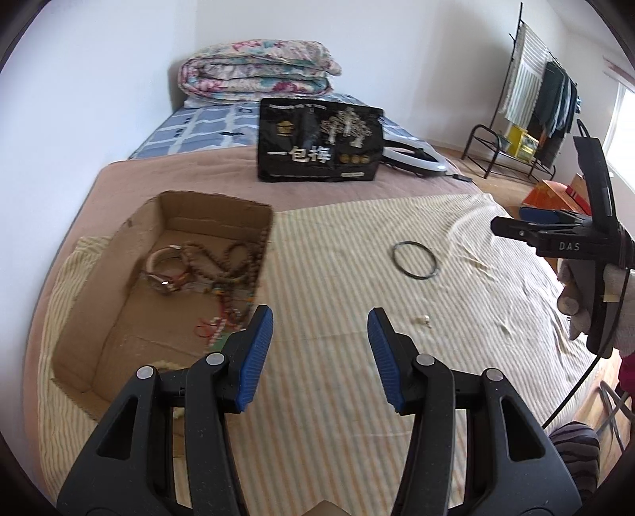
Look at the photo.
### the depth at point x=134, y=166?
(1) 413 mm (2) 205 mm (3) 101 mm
(1) 413 mm

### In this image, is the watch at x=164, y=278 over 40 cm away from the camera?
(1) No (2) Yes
(1) No

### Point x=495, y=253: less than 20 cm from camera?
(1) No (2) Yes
(1) No

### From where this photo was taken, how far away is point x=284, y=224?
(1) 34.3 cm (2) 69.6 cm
(1) 34.3 cm

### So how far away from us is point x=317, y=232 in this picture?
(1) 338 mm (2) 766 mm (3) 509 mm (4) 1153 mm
(1) 338 mm

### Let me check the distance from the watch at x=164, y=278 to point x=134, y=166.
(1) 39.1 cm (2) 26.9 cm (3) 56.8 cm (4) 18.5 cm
(1) 39.1 cm

